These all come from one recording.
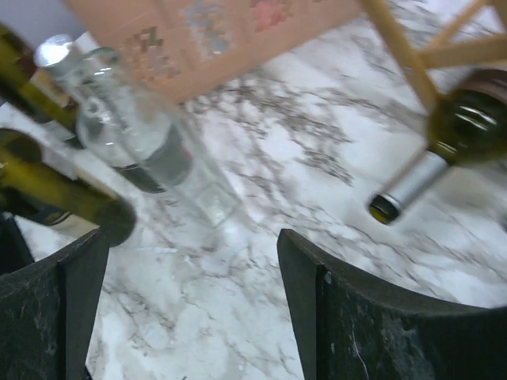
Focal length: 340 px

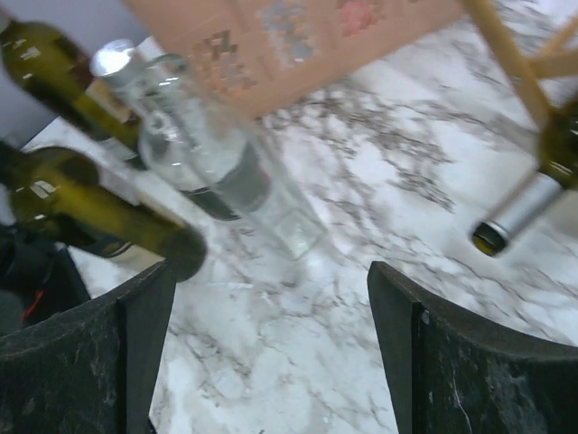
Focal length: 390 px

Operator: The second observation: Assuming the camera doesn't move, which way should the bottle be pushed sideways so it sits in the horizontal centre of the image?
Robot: right
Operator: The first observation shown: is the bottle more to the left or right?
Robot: left
